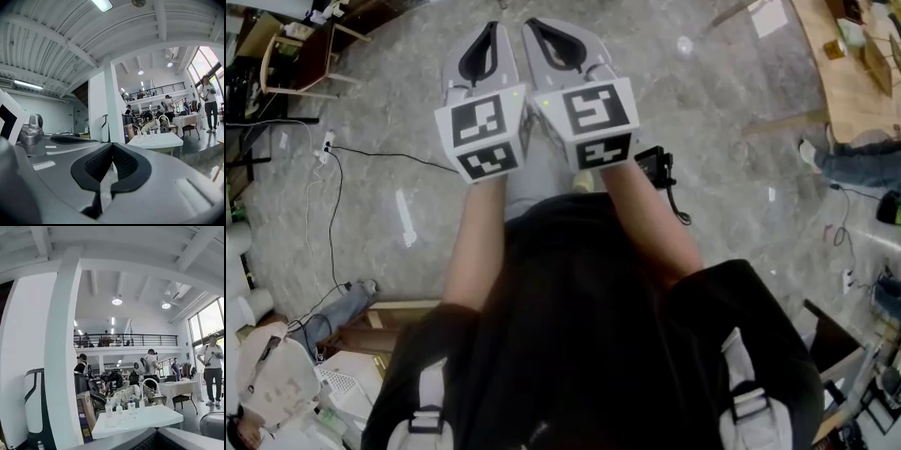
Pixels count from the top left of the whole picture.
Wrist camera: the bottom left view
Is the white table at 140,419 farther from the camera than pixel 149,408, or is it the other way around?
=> Pixel 149,408
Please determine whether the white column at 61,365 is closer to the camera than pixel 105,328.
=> Yes
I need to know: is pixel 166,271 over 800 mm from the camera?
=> Yes
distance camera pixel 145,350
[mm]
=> Approx. 7027 mm
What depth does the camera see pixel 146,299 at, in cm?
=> Approx. 778.9 cm
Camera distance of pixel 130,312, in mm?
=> Approx. 7871 mm
